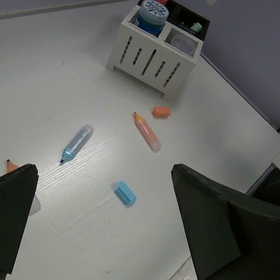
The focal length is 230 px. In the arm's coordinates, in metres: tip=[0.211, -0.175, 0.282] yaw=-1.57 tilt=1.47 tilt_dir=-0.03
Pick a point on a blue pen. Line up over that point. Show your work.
Blue pen: at (77, 141)
Spot straight below the gripper: (65, 240)
Error right in the picture ≈ 0.004 m
Error up in the picture ≈ 0.180 m
Picture right, in the arm's axes = (cos(yaw), sin(yaw)) = (cos(-1.57), sin(-1.57)) = (0.001, -1.000)
Picture up, in the arm's axes = (-sin(yaw), cos(yaw)) = (1.000, 0.001)
Move = error right × picture right + error up × picture up = 0.004 × (0.001, -1.000) + 0.180 × (1.000, 0.001) = (0.180, -0.004) m
New position = tip + move = (0.211, -0.175) + (0.180, -0.004) = (0.391, -0.179) m
Length of the move = √(0.180² + (-0.004)²) = 0.180 m
Lined up already (within 0.02 m)? 0.180 ≥ 0.02, so no
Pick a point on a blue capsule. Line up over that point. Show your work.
Blue capsule: at (125, 192)
Spot straight below the gripper: (65, 240)
Error right in the picture ≈ 0.100 m
Error up in the picture ≈ 0.085 m
Picture right, in the arm's axes = (cos(yaw), sin(yaw)) = (cos(-1.57), sin(-1.57)) = (0.001, -1.000)
Picture up, in the arm's axes = (-sin(yaw), cos(yaw)) = (1.000, 0.001)
Move = error right × picture right + error up × picture up = 0.100 × (0.001, -1.000) + 0.085 × (1.000, 0.001) = (0.085, -0.100) m
New position = tip + move = (0.211, -0.175) + (0.085, -0.100) = (0.296, -0.275) m
Length of the move = √(0.085² + (-0.100)²) = 0.131 m
Lined up already (within 0.02 m)? 0.131 ≥ 0.02, so no
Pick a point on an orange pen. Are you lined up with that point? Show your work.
Orange pen: at (147, 131)
Spot straight below the gripper: (65, 240)
Error right in the picture ≈ 0.155 m
Error up in the picture ≈ 0.233 m
Picture right, in the arm's axes = (cos(yaw), sin(yaw)) = (cos(-1.57), sin(-1.57)) = (0.001, -1.000)
Picture up, in the arm's axes = (-sin(yaw), cos(yaw)) = (1.000, 0.001)
Move = error right × picture right + error up × picture up = 0.155 × (0.001, -1.000) + 0.233 × (1.000, 0.001) = (0.233, -0.155) m
New position = tip + move = (0.211, -0.175) + (0.233, -0.155) = (0.444, -0.330) m
Length of the move = √(0.233² + (-0.155)²) = 0.280 m
Lined up (within 0.02 m)? 0.280 ≥ 0.02, so no
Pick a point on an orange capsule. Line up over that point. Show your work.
Orange capsule: at (161, 111)
Spot straight below the gripper: (65, 240)
Error right in the picture ≈ 0.195 m
Error up in the picture ≈ 0.294 m
Picture right, in the arm's axes = (cos(yaw), sin(yaw)) = (cos(-1.57), sin(-1.57)) = (0.001, -1.000)
Picture up, in the arm's axes = (-sin(yaw), cos(yaw)) = (1.000, 0.001)
Move = error right × picture right + error up × picture up = 0.195 × (0.001, -1.000) + 0.294 × (1.000, 0.001) = (0.294, -0.195) m
New position = tip + move = (0.211, -0.175) + (0.294, -0.195) = (0.505, -0.370) m
Length of the move = √(0.294² + (-0.195)²) = 0.353 m
Lined up already (within 0.02 m)? 0.353 ≥ 0.02, so no
